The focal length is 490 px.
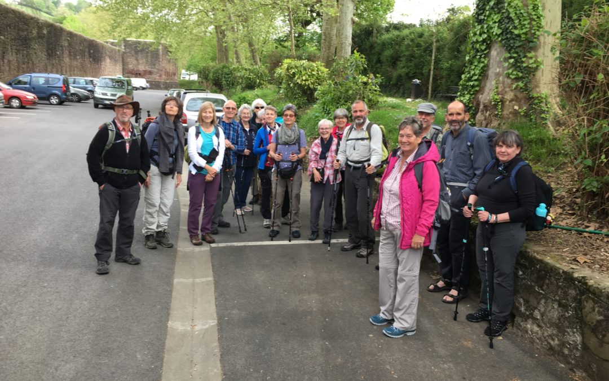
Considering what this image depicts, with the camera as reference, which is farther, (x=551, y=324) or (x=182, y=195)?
(x=182, y=195)

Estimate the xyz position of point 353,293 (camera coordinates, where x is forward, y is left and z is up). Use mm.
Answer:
(5621, -558, -1174)

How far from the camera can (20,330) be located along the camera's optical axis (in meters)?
4.30

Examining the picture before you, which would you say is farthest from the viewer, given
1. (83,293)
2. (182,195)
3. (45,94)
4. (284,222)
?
(45,94)

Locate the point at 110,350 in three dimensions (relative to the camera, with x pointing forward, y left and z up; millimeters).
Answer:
(4102, 1616, -1336)

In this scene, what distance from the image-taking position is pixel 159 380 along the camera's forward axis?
3.78m

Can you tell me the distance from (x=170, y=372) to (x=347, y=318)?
185 cm

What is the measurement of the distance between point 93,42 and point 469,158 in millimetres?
58931

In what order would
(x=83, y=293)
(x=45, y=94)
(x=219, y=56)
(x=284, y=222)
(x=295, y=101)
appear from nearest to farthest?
(x=83, y=293) < (x=284, y=222) < (x=295, y=101) < (x=45, y=94) < (x=219, y=56)

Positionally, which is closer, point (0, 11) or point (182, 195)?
point (182, 195)

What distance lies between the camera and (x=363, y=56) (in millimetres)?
13070

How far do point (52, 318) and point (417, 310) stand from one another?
3.61 m

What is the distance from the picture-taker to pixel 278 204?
780 centimetres

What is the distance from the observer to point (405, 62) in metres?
21.2

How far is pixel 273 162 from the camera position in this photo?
793 centimetres

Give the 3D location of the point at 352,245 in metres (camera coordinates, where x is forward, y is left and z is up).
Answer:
(7.11, -0.69, -0.80)

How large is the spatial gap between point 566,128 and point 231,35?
2384 cm

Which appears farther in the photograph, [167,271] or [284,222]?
[284,222]

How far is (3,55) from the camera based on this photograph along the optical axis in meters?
31.5

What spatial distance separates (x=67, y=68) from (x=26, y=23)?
10.2m

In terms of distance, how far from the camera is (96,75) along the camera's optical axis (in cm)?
5866

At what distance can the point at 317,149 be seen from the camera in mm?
7504

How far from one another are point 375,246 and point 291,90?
400 inches
